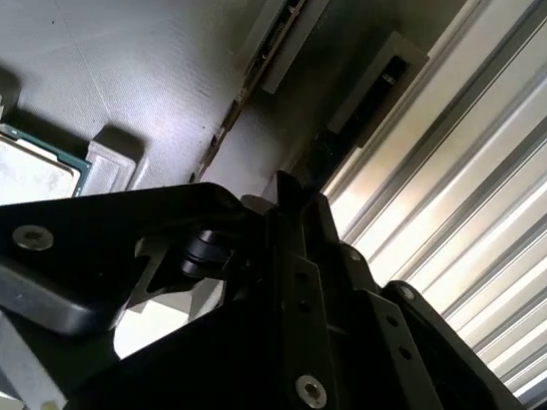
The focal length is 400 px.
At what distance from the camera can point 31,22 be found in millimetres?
131

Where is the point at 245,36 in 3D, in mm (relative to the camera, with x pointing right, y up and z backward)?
(-10, 58, -136)

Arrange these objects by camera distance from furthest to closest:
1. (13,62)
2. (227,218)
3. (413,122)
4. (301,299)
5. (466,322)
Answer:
(466,322), (413,122), (13,62), (227,218), (301,299)

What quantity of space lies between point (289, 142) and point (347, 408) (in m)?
0.109

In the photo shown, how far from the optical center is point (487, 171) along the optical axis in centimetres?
17.3

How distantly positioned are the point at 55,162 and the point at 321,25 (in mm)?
107

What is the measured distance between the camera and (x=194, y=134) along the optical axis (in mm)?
153

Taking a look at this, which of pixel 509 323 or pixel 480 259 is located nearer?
pixel 480 259

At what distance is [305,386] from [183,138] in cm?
11.4

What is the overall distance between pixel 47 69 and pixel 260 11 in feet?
0.251

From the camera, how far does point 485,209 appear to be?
183mm

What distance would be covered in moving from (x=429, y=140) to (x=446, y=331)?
0.091m

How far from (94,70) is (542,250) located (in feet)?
0.720

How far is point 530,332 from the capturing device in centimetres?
22.8

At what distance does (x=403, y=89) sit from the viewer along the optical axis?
0.124 meters

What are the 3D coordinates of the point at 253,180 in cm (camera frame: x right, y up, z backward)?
(-0.8, 1.0, -16.4)

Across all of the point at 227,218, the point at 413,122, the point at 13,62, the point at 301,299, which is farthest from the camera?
the point at 413,122

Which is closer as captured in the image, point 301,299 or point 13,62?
point 301,299

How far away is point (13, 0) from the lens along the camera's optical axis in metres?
0.128

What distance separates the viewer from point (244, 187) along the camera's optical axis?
166mm

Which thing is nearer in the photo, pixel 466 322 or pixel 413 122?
pixel 413 122

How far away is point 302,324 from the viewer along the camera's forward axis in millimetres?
73

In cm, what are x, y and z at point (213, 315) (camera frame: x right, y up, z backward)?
(-1.3, -2.3, -8.2)
